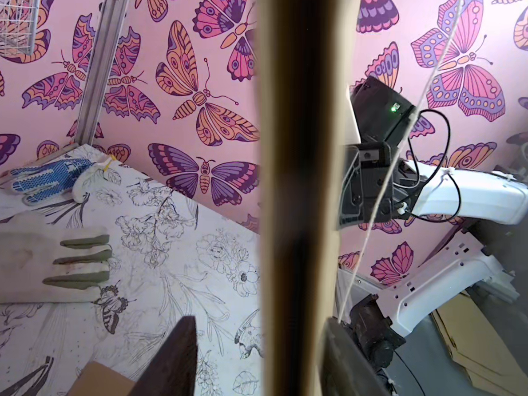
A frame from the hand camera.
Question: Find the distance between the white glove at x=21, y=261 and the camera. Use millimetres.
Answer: 468 mm

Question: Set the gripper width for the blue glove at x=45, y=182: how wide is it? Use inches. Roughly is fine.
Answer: 3 in

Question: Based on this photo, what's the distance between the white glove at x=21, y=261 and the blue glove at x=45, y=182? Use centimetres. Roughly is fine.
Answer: 19 cm

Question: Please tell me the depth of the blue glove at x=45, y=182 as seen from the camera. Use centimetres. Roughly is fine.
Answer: 61 cm

